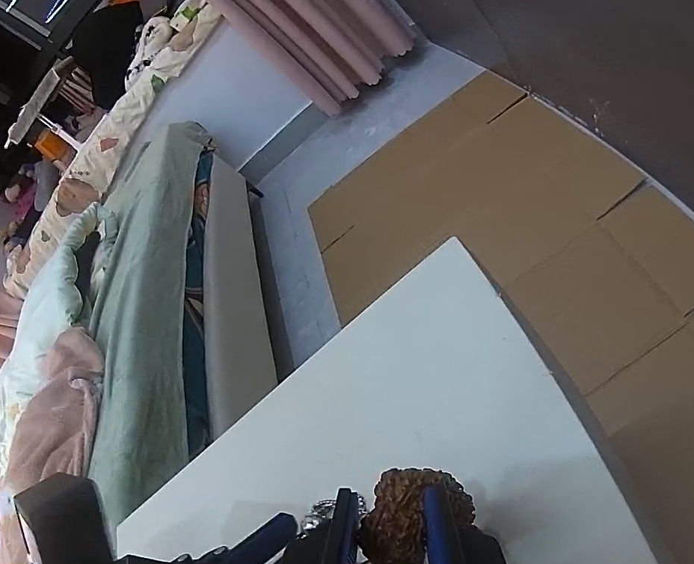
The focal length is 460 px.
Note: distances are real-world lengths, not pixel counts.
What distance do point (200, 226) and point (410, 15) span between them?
101.3cm

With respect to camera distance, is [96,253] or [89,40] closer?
[96,253]

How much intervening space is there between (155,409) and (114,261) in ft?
1.538

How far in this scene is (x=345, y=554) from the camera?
0.264ft

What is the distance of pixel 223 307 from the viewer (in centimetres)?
90.9

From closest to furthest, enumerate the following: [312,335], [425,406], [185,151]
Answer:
[425,406], [312,335], [185,151]

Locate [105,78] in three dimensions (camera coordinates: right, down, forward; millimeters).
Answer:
(-969, -870, 1547)

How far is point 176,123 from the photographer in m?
1.462

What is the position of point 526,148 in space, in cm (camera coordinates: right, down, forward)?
(37.3, -30.3, 91.6)

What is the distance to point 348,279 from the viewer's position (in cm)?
107.5

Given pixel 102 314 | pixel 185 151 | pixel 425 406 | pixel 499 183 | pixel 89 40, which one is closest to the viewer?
pixel 425 406

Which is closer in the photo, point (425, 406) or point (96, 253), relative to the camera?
point (425, 406)

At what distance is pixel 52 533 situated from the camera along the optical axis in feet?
0.340

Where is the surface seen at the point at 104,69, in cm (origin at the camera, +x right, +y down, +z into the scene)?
(-98.0, -91.1, 154.5)

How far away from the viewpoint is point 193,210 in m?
1.145

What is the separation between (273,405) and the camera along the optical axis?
31.2cm

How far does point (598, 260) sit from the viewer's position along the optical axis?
26.32 inches

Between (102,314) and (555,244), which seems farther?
(102,314)

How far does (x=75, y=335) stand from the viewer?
68.5 centimetres

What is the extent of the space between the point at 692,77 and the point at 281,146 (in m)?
1.478

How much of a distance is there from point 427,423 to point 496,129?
3.135 ft

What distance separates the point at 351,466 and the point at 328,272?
35.73 inches

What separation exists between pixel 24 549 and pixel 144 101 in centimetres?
145.9
